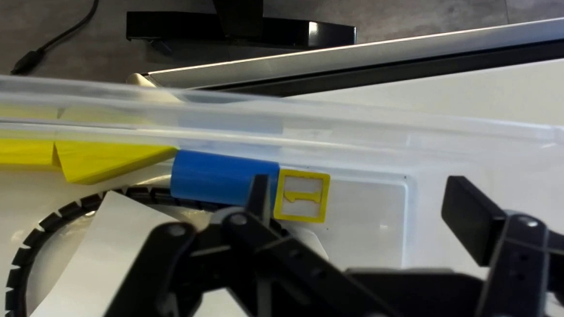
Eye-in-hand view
### Which one is closer to the lens, the spot at (394,214) or the spot at (328,75), in this image?
the spot at (394,214)

### How far are the spot at (328,75) and the spot at (43,39) from each other? Report lengths in meters.
approx. 1.095 metres

### What distance is there between the spot at (54,75) and the spot at (465,20)? Report lengths in meters.
approx. 1.271 metres

### What is the distance between the camera and the spot at (54,75)? Report lengths in meters.
approx. 1.059 metres

### Find the distance between the spot at (465,20) and the camera. Report lengths in meters.
approx. 1.119 metres

### The spot at (43,39) or the spot at (331,304), farther from camera?
the spot at (43,39)

### What is the true 3D distance from the spot at (394,214) to the spot at (363,159)? Report lengths in meters.
approx. 0.044 metres

### is the spot at (363,159) closer than 0.6 metres to the camera
yes

